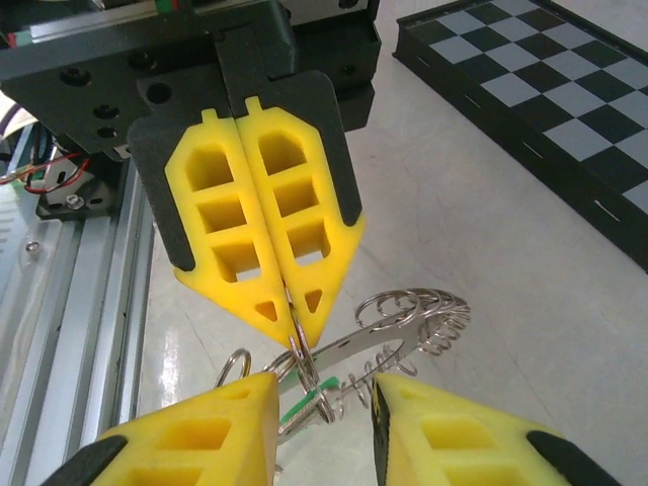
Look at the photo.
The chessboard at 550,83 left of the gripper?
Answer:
no
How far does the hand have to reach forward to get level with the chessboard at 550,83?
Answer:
33.9 cm
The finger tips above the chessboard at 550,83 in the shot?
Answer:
no
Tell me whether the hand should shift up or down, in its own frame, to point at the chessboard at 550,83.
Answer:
up
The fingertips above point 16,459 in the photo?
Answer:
yes
